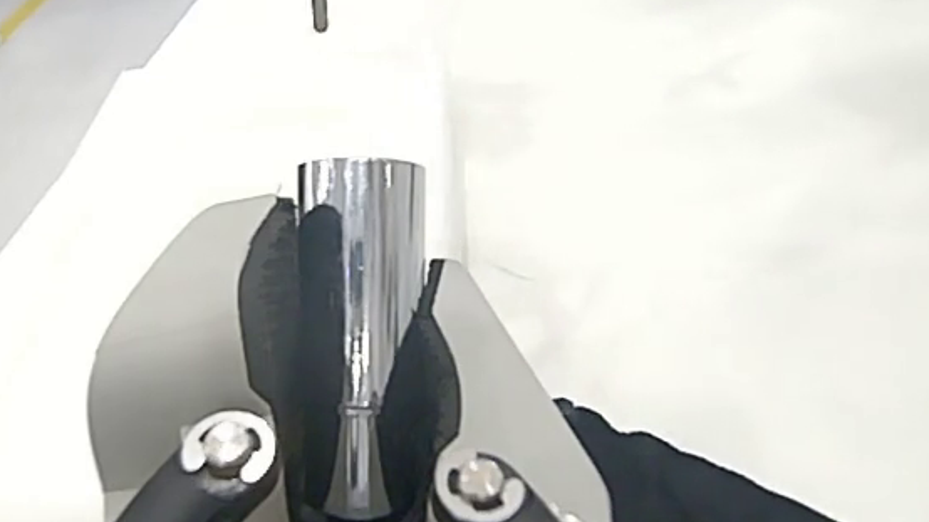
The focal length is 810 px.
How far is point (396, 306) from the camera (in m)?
0.12
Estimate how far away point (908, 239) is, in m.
0.34
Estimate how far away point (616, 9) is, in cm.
52.2
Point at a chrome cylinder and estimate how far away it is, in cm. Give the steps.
Location: (359, 208)
Edge pixels: (360, 158), (367, 518)
Apparent size = √((367 - 360)² + (518 - 158)²) = 360 px
Real size ≈ 5.1 cm
Depth = focal length · real size / apparent size = 810 · 5.1 / 360 = 11.5 cm
